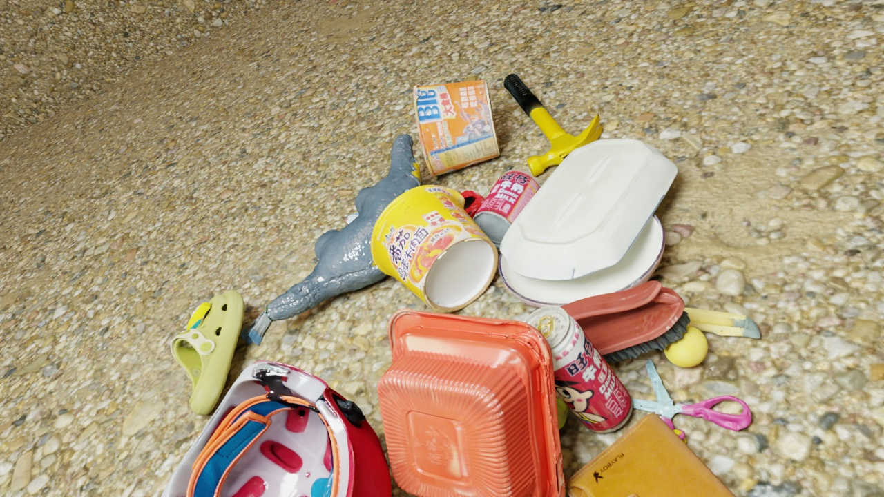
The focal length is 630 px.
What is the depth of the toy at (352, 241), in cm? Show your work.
Endpoints: (412, 140), (271, 320)
True size ≈ 32.5 cm
Size in pixels = √((412 - 271)² + (320 - 140)²) = 229 px
Distance = focal length × true size / size in pixels = 630 × 32.5 / 229 = 89.4 cm
